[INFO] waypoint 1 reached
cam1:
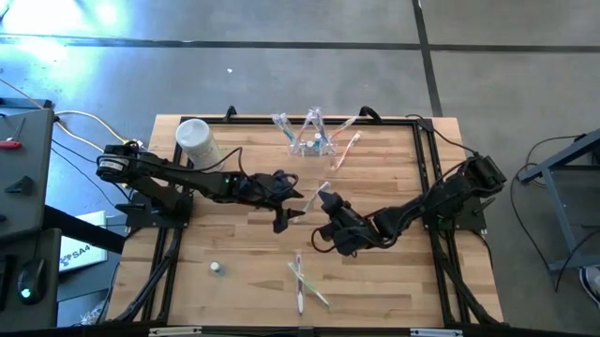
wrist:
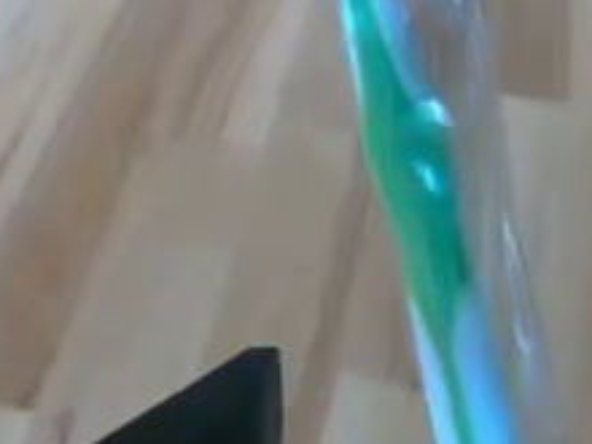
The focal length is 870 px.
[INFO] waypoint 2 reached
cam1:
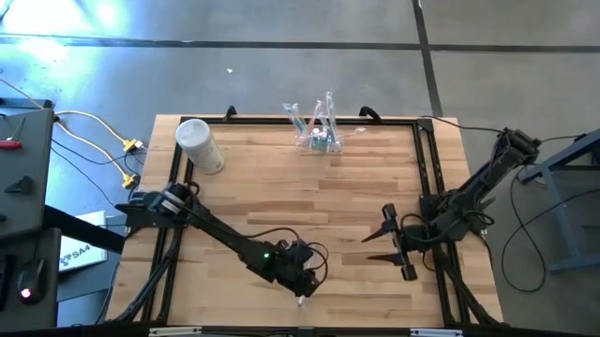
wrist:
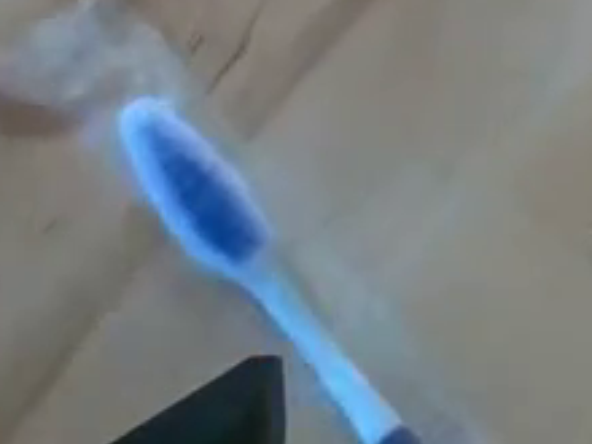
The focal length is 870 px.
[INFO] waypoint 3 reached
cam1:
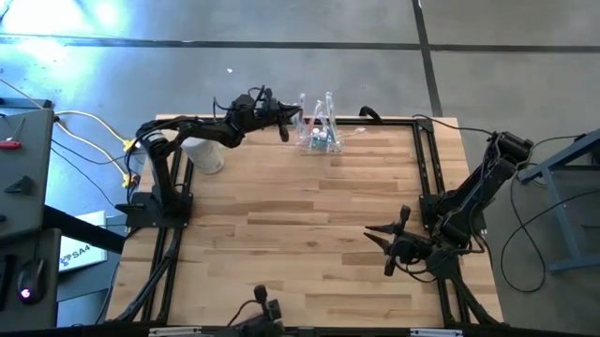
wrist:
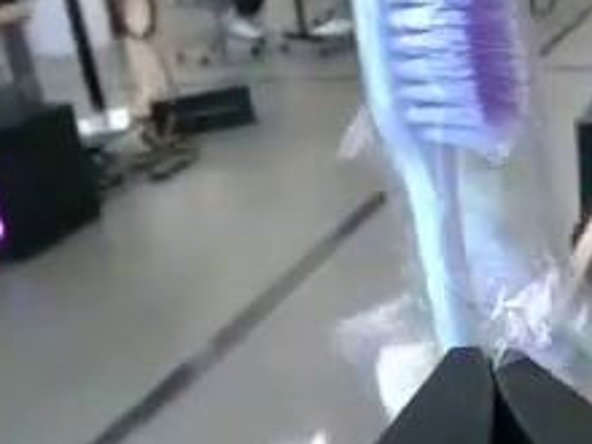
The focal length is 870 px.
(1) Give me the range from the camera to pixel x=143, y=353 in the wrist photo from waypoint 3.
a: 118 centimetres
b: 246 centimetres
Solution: b: 246 centimetres
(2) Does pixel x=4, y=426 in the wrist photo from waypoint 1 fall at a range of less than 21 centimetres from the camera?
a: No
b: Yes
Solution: a: No
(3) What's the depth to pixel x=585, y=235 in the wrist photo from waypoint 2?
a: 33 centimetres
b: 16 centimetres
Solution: b: 16 centimetres
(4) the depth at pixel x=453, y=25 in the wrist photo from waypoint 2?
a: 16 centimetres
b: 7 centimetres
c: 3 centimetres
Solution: a: 16 centimetres
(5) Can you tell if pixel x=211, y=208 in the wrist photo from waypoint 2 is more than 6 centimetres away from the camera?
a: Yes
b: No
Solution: a: Yes
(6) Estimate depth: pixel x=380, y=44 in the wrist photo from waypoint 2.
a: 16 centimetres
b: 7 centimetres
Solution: a: 16 centimetres
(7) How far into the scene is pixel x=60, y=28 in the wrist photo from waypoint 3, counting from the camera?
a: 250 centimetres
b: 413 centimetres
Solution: b: 413 centimetres
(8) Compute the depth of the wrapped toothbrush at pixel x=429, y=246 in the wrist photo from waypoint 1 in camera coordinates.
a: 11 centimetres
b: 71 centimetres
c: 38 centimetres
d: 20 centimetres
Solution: a: 11 centimetres
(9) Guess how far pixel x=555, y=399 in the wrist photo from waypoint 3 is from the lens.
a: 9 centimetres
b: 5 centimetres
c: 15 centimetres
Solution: a: 9 centimetres
